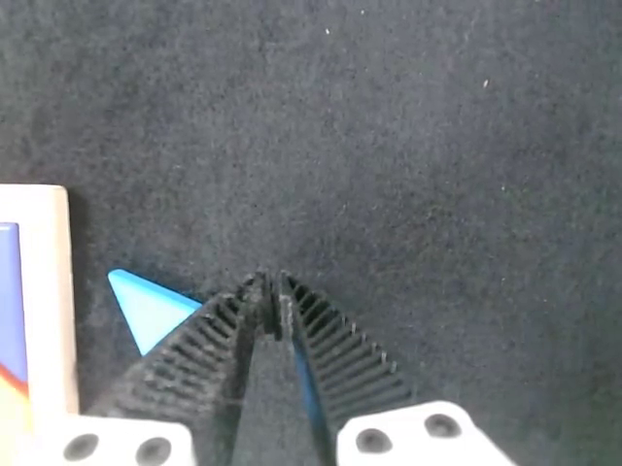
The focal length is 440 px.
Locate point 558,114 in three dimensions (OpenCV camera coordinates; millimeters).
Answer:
(74, -33, 129)

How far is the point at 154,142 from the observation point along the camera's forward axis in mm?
130

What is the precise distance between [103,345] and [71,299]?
0.017 meters

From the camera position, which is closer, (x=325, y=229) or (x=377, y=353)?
(x=377, y=353)

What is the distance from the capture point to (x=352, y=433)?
0.074 m

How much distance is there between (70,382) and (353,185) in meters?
0.105

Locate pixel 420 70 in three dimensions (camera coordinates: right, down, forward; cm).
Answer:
(3.3, -4.5, 12.7)

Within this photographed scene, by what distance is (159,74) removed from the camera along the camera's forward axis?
128mm

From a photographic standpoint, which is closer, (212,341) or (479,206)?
(212,341)

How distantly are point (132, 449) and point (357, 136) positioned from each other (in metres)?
0.096

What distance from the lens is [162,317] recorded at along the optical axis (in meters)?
0.128

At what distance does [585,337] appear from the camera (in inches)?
5.40

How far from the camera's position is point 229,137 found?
130mm

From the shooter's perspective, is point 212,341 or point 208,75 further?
point 208,75

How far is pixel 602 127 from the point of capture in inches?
5.09

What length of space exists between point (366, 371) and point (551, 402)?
86 millimetres

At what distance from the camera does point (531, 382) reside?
13.9 cm

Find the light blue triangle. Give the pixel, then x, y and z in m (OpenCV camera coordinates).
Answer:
[147, 306], at (-0.046, 0.023, 0.127)
